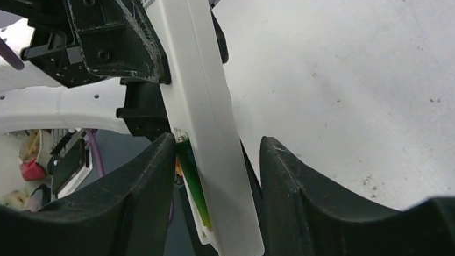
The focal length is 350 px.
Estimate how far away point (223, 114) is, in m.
0.138
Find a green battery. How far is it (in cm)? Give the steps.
Position in the image: (186, 157)
Opposite edges: (180, 136), (206, 226)
Apparent size = √((206 − 180)² + (226 − 136)²) = 94 px
Real size ≈ 4.2 cm
Distance = focal length × real size ÷ apparent size = 350 × 4.2 ÷ 94 = 15.6 cm
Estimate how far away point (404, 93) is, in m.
0.352
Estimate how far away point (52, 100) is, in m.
0.436
